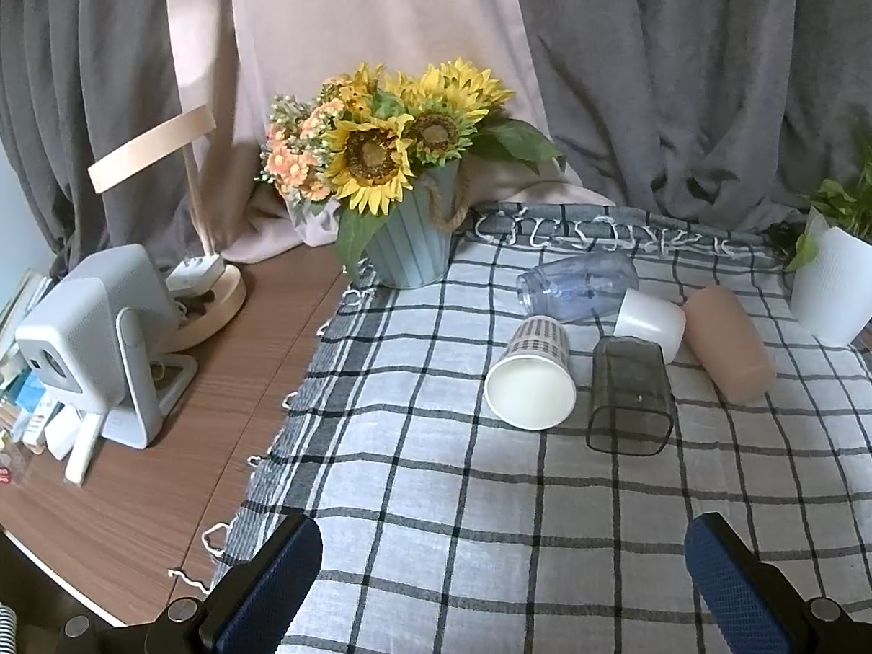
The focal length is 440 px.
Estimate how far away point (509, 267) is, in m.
0.58
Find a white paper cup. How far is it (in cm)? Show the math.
Pixel: (530, 391)
Edges: (503, 352), (575, 401)
Apparent size = √((575 - 503)² + (401 - 352)²) = 87 px
Physical size ≈ 7.1 cm
Depth = focal length · physical size / apparent size = 440 · 7.1 / 87 = 35.9 cm
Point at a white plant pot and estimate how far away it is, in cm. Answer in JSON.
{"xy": [838, 293], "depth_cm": 41.8}
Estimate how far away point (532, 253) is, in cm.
60.4
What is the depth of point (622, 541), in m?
0.31
